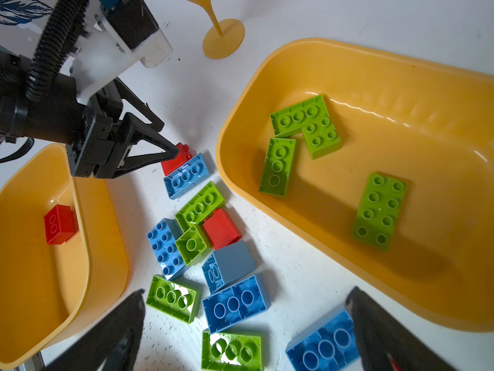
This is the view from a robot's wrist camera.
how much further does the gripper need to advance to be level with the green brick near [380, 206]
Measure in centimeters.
Projected onto the approach axis, the distance from the fingertips to the green brick near [380, 206] comes to 10.3 centimeters.
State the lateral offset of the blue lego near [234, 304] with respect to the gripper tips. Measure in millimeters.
Measured left/right from the fingertips, the blue lego near [234, 304] sits 13 millimeters to the left.
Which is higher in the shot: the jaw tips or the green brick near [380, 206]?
The green brick near [380, 206] is higher in the shot.
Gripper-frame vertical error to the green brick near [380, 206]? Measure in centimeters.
The TCP, moving up or down in the gripper frame to center on the green brick near [380, 206], needs to go 2.0 centimeters down.
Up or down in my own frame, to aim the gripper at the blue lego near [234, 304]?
In gripper coordinates, the vertical direction toward the blue lego near [234, 304] is down.
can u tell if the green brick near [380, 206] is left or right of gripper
The lateral correction needed for the green brick near [380, 206] is to the right.
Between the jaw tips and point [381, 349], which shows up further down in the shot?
Point [381, 349] is further down in the shot.
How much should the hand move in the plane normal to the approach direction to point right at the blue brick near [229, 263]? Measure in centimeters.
To line the gripper up with the blue brick near [229, 263] in its own frame, it should move 1.7 centimeters to the left and 7.6 centimeters down.
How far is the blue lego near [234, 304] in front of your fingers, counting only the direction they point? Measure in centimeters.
The axial distance from the jaws to the blue lego near [234, 304] is 7.5 centimeters.
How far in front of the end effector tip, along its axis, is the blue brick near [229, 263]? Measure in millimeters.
Moving straight along its axis, the tool tip reaches the level of the blue brick near [229, 263] after 92 millimeters.
